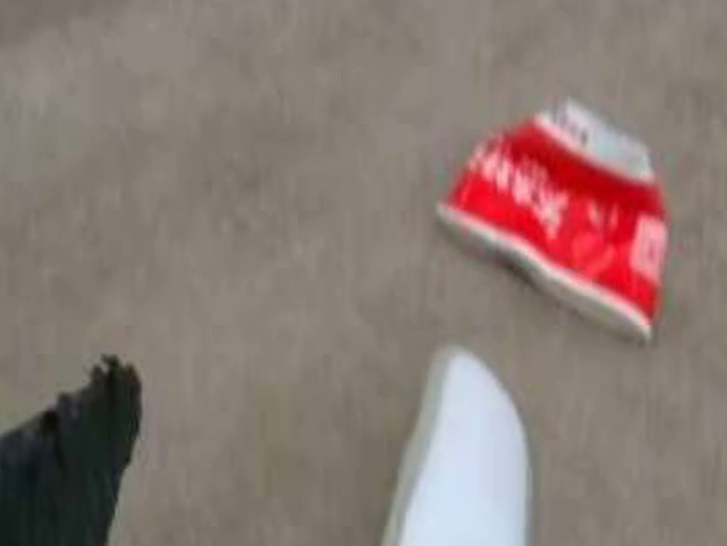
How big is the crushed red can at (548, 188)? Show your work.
Actual span: about 14.4 cm
Endpoints: (481, 146), (662, 259)
Span in pixels = sqrt((662 - 481)^2 + (259 - 146)^2) = 213 px
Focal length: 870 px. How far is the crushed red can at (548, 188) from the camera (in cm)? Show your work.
Depth = focal length * actual span / span in pixels = 870 * 14.4 / 213 = 58.8 cm
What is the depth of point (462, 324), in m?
0.585
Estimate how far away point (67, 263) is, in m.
0.540
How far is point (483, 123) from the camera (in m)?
0.716
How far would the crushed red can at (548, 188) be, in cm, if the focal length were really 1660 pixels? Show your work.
Depth = focal length * actual span / span in pixels = 1660 * 14.4 / 213 = 112.2 cm
